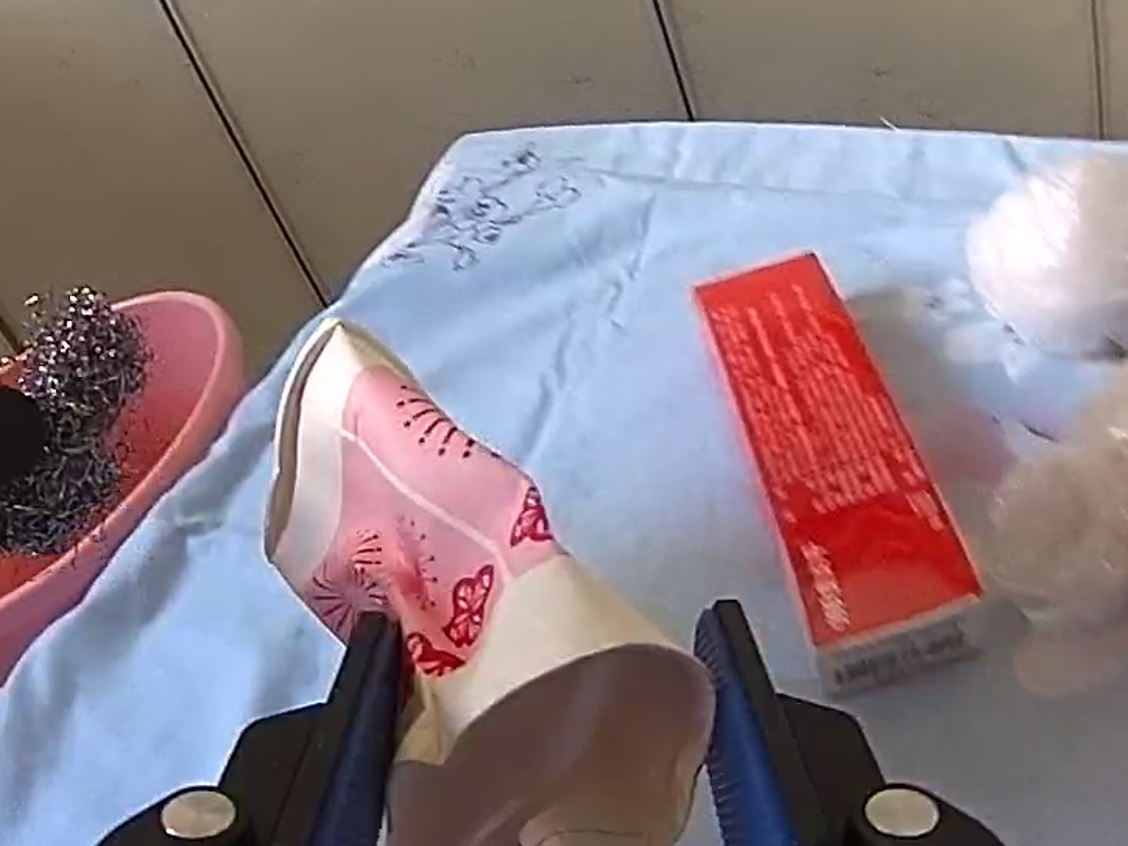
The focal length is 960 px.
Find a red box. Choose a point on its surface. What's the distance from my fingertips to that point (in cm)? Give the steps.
Where the fingertips would meet: at (555, 651), depth ≈ 12.9 cm
Red box: at (876, 556), depth ≈ 20.8 cm
Forward = object depth - fingertip depth = 20.8 - 12.9 = 7.9 cm
Right of the fingertips ≈ 7.4 cm
Down from the fingertips ≈ 0.2 cm
Total distance = sqrt(forward^2 + right^2 + down^2) = sqrt(7.9^2 + 7.4^2 + 0.2^2) = 10.8 cm
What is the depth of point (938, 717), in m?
0.196
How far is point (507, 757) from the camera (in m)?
0.108
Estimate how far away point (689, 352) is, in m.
0.316
